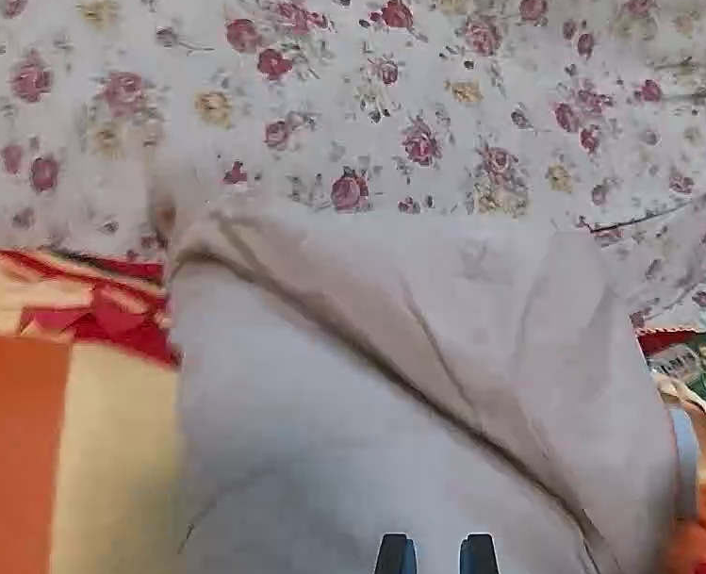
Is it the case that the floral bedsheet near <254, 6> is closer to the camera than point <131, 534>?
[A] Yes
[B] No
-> [B]
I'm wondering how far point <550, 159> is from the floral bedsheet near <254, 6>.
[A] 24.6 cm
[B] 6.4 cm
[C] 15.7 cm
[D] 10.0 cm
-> [A]
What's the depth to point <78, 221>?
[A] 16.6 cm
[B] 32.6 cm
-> [B]
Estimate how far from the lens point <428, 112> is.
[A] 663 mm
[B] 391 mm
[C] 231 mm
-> [B]
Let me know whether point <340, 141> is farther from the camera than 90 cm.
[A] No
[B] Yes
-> [A]
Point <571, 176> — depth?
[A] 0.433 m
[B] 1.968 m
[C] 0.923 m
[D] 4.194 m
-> [A]
